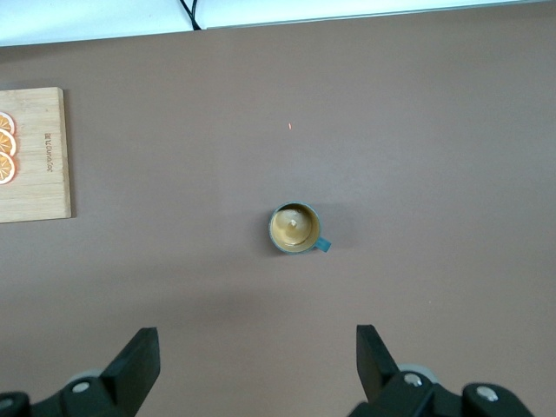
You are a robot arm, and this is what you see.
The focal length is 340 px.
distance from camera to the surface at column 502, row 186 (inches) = 24
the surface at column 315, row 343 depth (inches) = 24
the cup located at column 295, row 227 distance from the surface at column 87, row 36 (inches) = 21
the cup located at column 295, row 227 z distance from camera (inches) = 24
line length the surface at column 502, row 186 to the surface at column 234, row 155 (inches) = 20
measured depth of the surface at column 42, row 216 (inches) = 24
